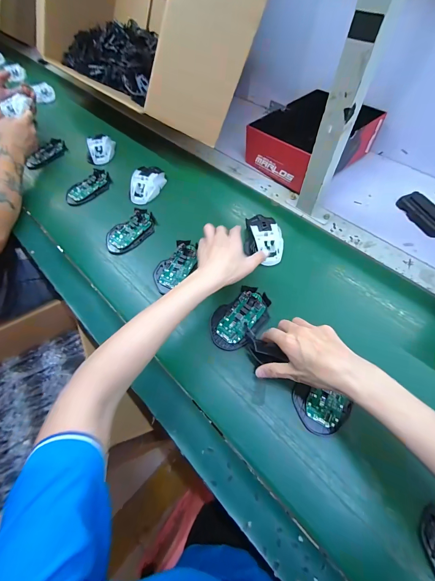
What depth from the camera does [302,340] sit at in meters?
0.33

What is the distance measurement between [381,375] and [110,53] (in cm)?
98.5

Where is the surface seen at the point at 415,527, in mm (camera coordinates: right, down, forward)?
(223, 266, 317)

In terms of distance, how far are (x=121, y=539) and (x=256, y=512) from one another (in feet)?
2.77

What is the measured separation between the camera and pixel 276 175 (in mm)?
588

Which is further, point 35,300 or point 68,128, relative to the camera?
point 68,128

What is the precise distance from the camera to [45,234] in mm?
544

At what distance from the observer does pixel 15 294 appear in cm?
69.6

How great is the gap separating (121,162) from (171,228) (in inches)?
10.29

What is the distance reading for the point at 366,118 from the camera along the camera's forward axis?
1.686ft

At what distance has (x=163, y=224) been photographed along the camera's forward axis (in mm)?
554

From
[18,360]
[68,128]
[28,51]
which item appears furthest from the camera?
[28,51]

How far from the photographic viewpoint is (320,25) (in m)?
0.56

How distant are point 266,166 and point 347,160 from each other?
0.570ft

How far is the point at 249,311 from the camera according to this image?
436 mm

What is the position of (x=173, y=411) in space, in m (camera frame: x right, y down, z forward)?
(-0.065, 0.172, 0.381)

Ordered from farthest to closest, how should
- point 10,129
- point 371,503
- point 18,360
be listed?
point 18,360
point 10,129
point 371,503

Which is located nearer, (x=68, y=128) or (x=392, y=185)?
(x=392, y=185)

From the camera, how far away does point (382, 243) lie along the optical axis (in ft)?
1.66

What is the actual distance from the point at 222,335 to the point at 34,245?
438mm

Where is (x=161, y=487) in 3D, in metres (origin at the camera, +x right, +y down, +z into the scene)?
(-0.199, 0.692, 0.945)

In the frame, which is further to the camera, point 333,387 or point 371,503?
point 371,503

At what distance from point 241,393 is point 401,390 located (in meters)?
0.20
